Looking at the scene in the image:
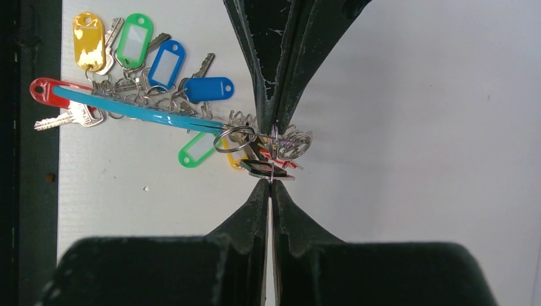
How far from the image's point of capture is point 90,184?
24.5 cm

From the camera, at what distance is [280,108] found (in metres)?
0.121

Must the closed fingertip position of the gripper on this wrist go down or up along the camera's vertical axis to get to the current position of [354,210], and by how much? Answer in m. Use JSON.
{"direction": "down", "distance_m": 0.054}

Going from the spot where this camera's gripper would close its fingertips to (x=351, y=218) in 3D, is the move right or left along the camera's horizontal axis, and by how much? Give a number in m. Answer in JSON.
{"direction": "right", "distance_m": 0.099}

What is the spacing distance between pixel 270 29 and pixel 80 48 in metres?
0.223

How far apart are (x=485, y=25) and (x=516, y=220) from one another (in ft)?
1.033

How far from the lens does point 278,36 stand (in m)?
0.094

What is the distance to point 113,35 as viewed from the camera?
0.240 meters

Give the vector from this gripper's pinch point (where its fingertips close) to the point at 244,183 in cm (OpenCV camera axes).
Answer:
(-2.9, 1.5, 14.2)

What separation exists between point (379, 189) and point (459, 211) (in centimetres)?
15.5

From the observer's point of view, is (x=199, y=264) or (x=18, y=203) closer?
(x=199, y=264)

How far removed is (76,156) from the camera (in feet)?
0.786

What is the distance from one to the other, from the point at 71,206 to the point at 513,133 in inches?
23.24

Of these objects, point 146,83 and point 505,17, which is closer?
point 146,83

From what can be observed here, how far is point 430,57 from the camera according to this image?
1.178ft

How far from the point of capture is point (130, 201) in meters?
0.257

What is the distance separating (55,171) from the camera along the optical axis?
0.806 ft

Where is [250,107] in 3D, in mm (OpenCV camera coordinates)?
(-24, -48, 286)

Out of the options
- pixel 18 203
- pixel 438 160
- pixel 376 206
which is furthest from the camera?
pixel 438 160

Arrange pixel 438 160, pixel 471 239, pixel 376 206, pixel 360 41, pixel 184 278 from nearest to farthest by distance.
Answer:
pixel 184 278 → pixel 360 41 → pixel 376 206 → pixel 438 160 → pixel 471 239

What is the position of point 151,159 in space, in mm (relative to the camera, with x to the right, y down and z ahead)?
(-115, 5, 260)

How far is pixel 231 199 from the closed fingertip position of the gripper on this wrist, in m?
0.149

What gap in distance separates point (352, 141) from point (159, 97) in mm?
219

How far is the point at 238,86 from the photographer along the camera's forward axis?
0.280 meters

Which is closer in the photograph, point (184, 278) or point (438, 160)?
point (184, 278)

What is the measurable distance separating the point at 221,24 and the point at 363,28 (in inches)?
6.60

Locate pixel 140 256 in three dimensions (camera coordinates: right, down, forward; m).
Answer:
(-0.016, 0.012, 0.032)
